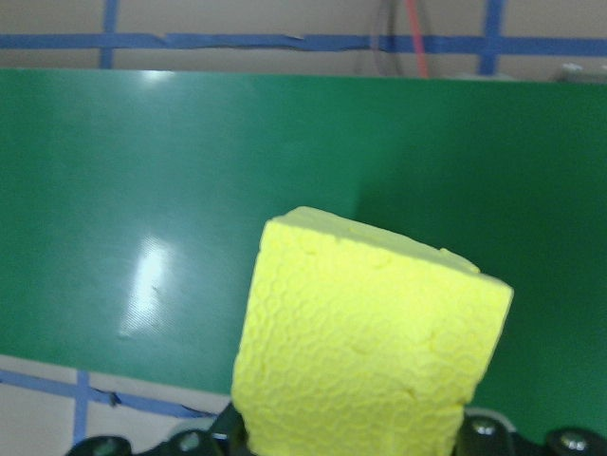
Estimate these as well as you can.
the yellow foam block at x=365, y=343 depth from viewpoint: 11.0 cm
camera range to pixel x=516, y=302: 18.0 cm
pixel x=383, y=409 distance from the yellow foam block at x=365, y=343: 1.7 cm
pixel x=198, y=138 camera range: 20.5 cm
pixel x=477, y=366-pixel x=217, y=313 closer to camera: Pixel x=477, y=366
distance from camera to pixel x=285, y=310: 11.4 cm
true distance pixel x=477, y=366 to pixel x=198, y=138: 15.4 cm
